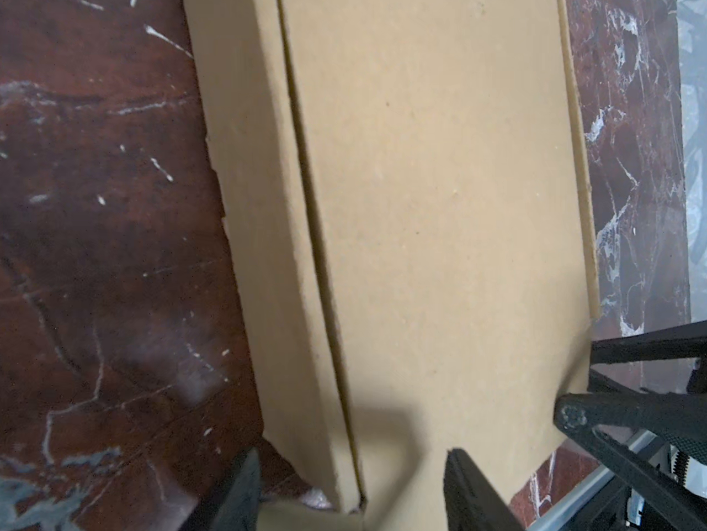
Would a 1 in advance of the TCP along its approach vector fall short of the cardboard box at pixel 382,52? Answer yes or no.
yes
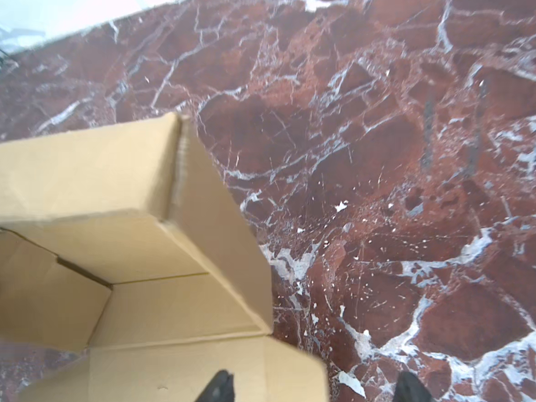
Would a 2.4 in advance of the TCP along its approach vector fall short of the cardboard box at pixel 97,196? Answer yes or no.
no
